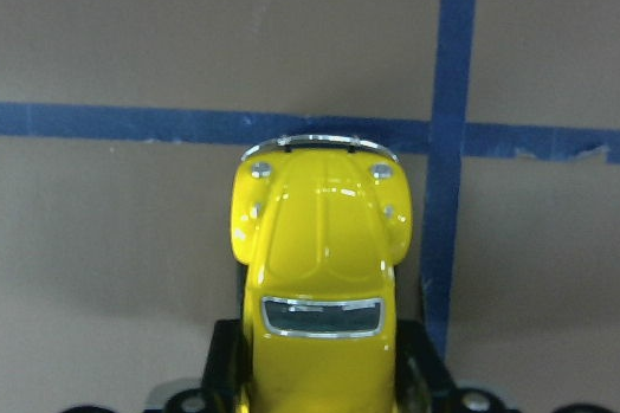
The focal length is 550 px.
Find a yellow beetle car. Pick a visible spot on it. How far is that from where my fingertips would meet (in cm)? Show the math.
Where the fingertips would meet: at (316, 352), depth ≈ 16.0 cm
Yellow beetle car: at (322, 215), depth ≈ 13.4 cm
Ahead = object depth - fingertip depth = 13.4 - 16.0 = -2.6 cm
Right of the fingertips ≈ -0.1 cm
Down from the fingertips ≈ -4.3 cm
Distance = √(ahead² + right² + down²) = √((-2.6)² + (-0.1)² + (-4.3)²) = 5.0 cm
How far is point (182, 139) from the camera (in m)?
0.16
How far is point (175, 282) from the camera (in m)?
0.17
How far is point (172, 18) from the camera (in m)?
0.16
